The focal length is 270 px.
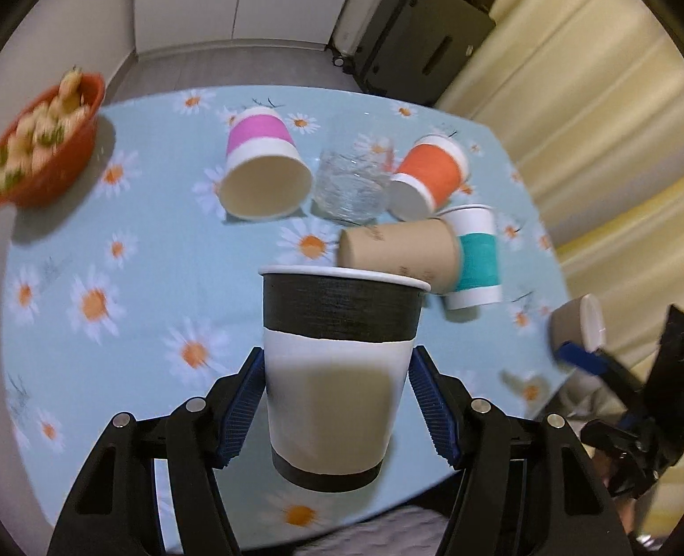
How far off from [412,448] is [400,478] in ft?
0.104

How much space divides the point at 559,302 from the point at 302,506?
462 millimetres

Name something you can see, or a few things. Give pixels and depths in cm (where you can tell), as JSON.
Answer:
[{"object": "black-and-white paper cup", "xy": [339, 368], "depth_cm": 8.6}, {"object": "teal cup", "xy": [475, 261], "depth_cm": 22.5}, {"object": "orange cup", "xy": [430, 177], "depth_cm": 24.1}, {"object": "glass", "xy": [350, 190]}, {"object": "pink cup", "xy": [264, 164], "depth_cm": 17.6}, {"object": "daisy tablecloth", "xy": [117, 270], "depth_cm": 17.4}]

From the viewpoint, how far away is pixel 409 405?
0.219 m

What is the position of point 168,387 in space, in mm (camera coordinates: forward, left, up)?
(163, 130, -81)

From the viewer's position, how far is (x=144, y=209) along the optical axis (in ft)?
0.649

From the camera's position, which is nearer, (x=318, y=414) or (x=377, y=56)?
(x=318, y=414)

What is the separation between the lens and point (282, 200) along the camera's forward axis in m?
0.217

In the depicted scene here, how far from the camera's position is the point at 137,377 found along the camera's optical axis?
15.6 centimetres

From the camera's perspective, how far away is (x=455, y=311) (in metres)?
0.269

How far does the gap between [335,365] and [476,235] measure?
19.8cm

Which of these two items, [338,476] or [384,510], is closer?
[338,476]

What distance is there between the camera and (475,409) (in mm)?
71

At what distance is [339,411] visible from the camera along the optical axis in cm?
8.7

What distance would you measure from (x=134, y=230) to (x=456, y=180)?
0.315m

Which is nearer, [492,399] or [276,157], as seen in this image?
[276,157]

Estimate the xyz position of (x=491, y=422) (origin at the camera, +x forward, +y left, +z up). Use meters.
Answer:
(0.064, -0.045, -0.043)

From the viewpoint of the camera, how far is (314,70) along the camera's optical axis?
40.30 inches
